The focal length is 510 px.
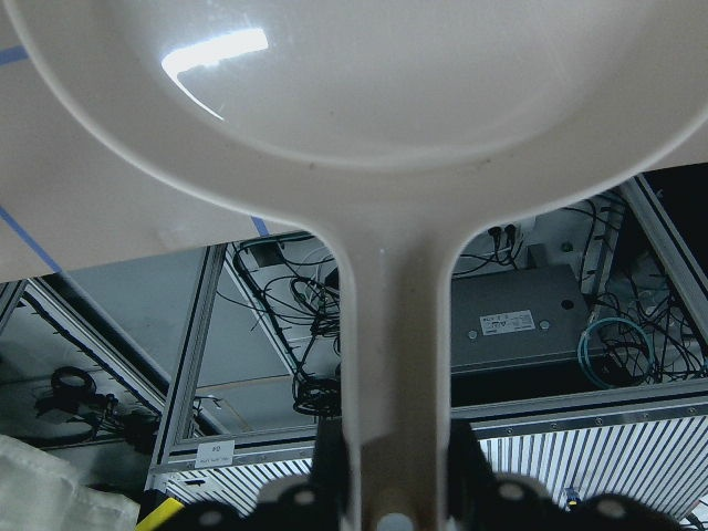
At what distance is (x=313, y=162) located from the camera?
202 mm

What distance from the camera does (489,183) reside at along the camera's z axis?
7.39 inches

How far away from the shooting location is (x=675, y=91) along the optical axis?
0.568ft

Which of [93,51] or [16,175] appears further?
[16,175]

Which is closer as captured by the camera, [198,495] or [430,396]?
[430,396]

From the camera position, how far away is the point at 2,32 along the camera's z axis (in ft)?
1.202

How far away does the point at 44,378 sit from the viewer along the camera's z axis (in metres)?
2.106

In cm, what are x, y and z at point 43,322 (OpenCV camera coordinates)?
(-111.6, 19.8, 183.3)

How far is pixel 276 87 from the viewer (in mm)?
197

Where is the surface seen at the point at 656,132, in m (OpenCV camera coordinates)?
(0.098, -0.044, 0.166)

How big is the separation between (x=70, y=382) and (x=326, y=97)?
230.3cm

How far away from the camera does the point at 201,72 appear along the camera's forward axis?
0.192 meters

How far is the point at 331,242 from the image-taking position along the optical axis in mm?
156

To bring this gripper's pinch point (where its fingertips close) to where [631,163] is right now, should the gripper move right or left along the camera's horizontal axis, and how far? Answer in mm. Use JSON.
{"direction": "right", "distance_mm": 75}

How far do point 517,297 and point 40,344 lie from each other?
1.723 metres

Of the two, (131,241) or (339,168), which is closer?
(339,168)

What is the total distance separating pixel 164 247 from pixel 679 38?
0.477m

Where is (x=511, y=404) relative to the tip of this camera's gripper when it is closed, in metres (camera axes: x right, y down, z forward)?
(0.275, 0.195, 0.784)

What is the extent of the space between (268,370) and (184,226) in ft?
5.361

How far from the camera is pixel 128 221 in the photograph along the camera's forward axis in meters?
0.507

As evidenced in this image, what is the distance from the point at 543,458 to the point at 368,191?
0.967m

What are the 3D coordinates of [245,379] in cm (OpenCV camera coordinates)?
(-45.8, 46.8, 212.9)

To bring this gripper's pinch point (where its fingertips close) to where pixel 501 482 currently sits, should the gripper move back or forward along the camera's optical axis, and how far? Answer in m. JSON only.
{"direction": "back", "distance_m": 0.043}

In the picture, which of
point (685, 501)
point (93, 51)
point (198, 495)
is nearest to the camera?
point (93, 51)

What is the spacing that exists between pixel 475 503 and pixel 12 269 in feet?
1.923

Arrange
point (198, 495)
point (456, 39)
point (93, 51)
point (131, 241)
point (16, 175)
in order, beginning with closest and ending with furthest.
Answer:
point (93, 51), point (456, 39), point (16, 175), point (131, 241), point (198, 495)

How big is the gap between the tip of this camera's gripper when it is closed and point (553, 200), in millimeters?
93
